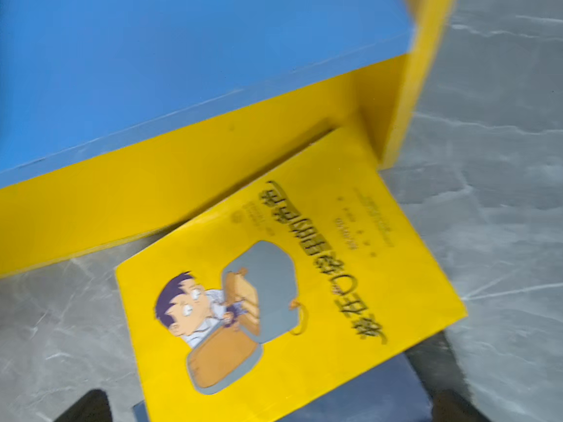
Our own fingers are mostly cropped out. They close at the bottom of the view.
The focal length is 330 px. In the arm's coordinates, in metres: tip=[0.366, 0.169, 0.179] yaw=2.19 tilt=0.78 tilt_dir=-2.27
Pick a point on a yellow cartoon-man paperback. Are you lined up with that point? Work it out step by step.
Yellow cartoon-man paperback: pixel (284, 298)
Going straight down, the gripper lands at: (312, 357)
Error right in the image ≈ -0.018 m
Error up in the image ≈ 0.035 m
Image right, in the arm's axes = (cos(yaw), sin(yaw)) = (cos(2.19), sin(2.19)) = (-0.580, 0.814)
Image up, in the arm's axes = (-sin(yaw), cos(yaw)) = (-0.814, -0.580)
Move = error right · image right + error up · image up = -0.018 · (-0.580, 0.814) + 0.035 · (-0.814, -0.580) = (-0.018, -0.035) m
Goal = tip + move = (0.366, 0.169) + (-0.018, -0.035) = (0.348, 0.134) m
Length of the move = √((-0.018)² + (-0.035)²) = 0.039 m
Lined up (within 0.02 m)? 0.039 ≥ 0.02, so no
